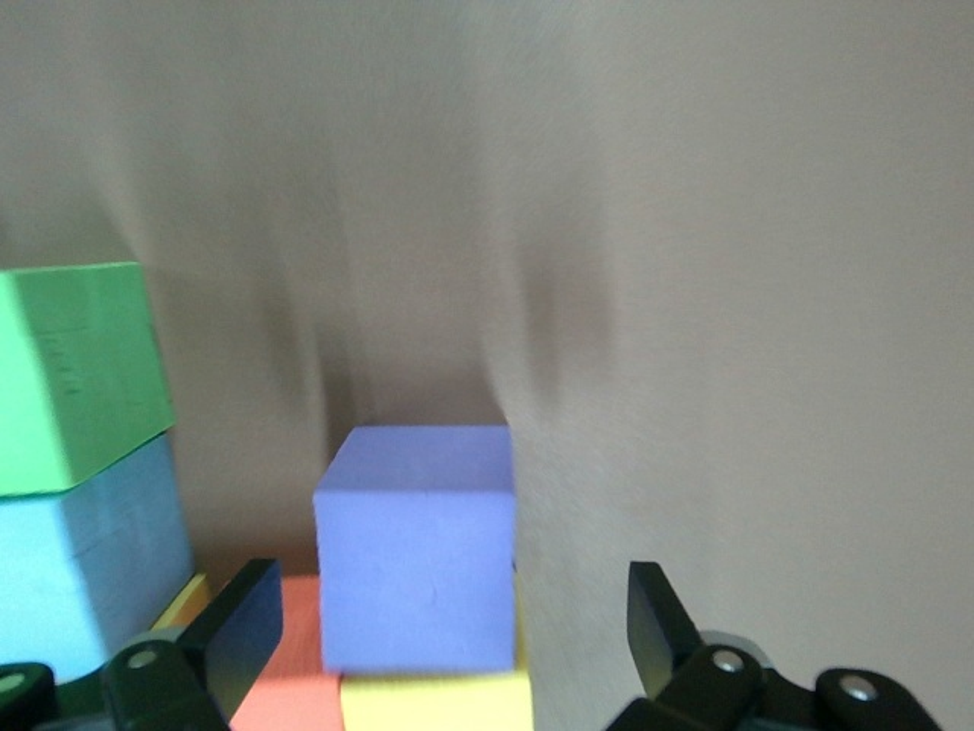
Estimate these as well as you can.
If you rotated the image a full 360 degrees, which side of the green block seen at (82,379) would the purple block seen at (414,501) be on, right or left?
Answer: right
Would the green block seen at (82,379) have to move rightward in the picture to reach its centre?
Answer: yes
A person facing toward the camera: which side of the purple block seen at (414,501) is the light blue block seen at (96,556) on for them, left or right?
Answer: right
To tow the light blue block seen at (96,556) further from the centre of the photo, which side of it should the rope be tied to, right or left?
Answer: left
